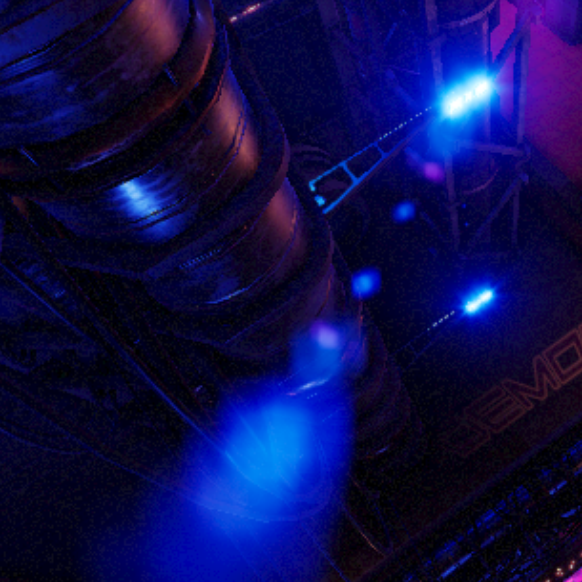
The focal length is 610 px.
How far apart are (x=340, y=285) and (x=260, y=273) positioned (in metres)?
2.28

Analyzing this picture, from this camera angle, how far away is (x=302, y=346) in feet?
23.3

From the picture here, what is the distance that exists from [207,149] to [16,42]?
1.52 meters

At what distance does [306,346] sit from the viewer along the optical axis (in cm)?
717

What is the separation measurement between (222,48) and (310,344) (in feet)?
12.7

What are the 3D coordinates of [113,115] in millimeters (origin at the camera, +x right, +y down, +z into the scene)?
(-991, -1020, 3636)

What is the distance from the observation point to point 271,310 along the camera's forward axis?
5.88 meters

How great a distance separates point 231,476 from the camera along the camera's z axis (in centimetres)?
1575

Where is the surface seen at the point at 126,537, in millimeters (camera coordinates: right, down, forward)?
(-3588, 5541, 15239)

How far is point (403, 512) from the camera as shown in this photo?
15.4 meters

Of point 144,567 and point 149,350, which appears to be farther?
point 144,567

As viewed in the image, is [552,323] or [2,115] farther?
[552,323]

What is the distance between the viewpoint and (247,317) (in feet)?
19.4

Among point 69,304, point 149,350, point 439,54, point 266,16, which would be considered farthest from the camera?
point 266,16

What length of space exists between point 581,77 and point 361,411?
13066mm

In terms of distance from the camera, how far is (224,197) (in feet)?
15.2

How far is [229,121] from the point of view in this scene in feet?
14.5

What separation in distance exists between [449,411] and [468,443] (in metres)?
0.97

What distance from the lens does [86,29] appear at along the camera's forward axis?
10.5 feet

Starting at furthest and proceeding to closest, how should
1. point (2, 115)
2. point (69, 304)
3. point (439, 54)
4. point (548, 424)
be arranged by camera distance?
1. point (548, 424)
2. point (439, 54)
3. point (69, 304)
4. point (2, 115)

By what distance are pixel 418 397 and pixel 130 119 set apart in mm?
14161

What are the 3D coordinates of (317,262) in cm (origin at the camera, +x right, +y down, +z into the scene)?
(29, -29, 595)

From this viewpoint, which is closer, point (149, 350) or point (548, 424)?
point (149, 350)
